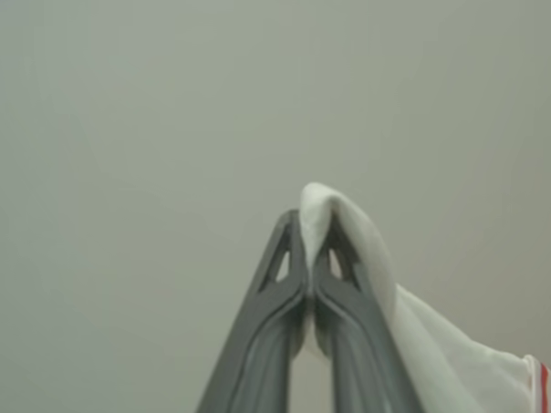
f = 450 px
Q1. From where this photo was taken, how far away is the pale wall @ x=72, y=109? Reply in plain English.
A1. The pale wall @ x=72, y=109 sits about 44.6 centimetres away.

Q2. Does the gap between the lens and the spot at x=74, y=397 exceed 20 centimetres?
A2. yes

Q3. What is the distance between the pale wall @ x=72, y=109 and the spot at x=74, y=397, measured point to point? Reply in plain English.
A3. About 27.2 centimetres, straight-line.

